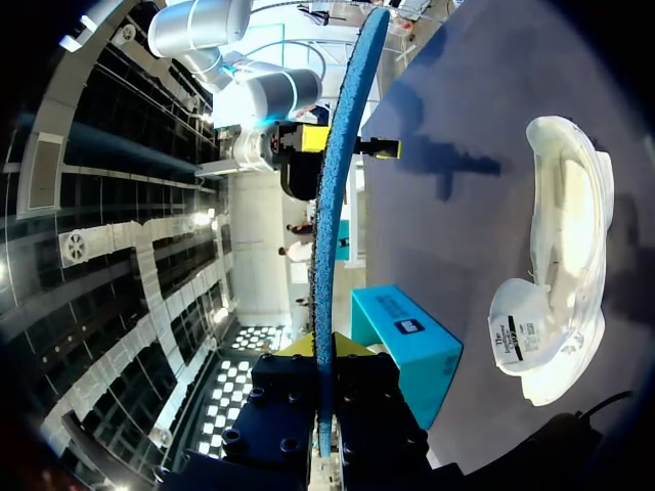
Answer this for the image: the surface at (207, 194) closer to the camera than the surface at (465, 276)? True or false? false
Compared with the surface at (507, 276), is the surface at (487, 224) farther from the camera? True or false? true
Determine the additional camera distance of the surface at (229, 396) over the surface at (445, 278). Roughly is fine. 4793 millimetres
